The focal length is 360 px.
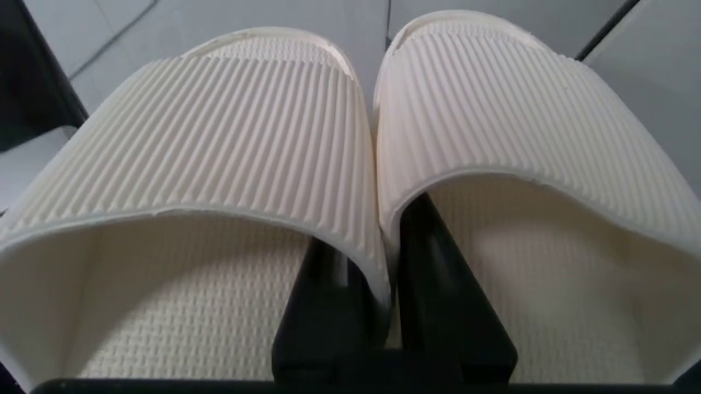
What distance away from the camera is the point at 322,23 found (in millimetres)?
462
